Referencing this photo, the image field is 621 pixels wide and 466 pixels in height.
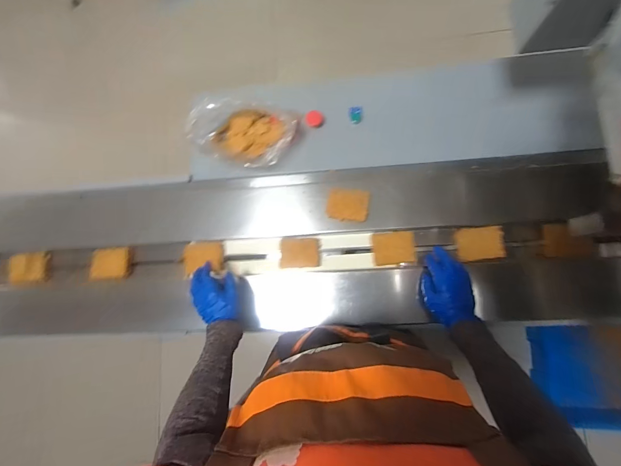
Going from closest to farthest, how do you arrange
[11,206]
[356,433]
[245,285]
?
[356,433], [245,285], [11,206]

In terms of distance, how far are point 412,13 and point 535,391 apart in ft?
6.349

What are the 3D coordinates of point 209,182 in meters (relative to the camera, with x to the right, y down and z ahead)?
(-0.267, -0.133, 0.848)

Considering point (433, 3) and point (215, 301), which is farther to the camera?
point (433, 3)

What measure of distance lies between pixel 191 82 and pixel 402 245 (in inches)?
74.65

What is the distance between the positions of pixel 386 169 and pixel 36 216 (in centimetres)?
112.2

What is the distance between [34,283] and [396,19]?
203.7 cm

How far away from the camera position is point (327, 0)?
1.865 metres

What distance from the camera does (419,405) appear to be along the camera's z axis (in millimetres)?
307

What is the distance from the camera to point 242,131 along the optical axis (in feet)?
2.532

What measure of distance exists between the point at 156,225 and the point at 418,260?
26.04 inches

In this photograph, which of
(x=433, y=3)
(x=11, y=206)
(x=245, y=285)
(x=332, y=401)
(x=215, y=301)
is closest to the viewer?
(x=332, y=401)

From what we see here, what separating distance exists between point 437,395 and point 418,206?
96.9 cm

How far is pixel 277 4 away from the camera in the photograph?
1872mm

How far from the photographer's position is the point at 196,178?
813mm

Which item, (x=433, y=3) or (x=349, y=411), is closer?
(x=349, y=411)

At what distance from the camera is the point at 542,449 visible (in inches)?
16.22

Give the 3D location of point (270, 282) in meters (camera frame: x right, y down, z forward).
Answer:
(-0.145, 0.178, 1.151)

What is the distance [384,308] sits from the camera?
1216 millimetres

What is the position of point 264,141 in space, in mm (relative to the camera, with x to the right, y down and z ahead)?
(-110, -217, 761)

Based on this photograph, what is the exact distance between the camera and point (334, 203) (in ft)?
2.308

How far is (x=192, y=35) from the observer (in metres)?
1.845

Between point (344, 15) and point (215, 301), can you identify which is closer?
point (215, 301)
